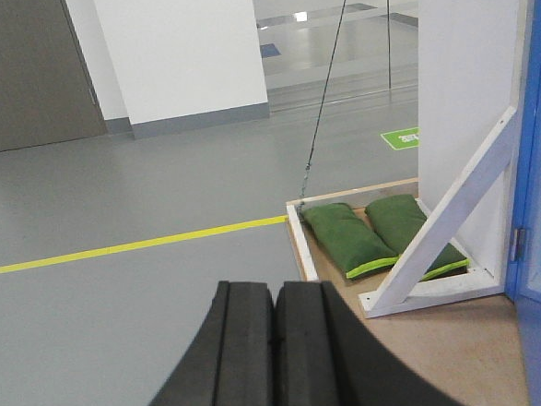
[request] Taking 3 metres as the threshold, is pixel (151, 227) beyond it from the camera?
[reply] no
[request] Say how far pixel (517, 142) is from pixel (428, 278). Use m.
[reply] 0.5 metres
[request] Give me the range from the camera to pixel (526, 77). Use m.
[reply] 1.0 metres
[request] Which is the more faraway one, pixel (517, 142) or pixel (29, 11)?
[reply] pixel (29, 11)
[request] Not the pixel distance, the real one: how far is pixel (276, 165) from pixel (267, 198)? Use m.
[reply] 0.4 metres
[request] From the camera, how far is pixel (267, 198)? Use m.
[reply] 2.2 metres
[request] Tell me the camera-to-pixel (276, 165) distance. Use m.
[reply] 2.5 metres
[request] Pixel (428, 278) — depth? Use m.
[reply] 1.4 metres
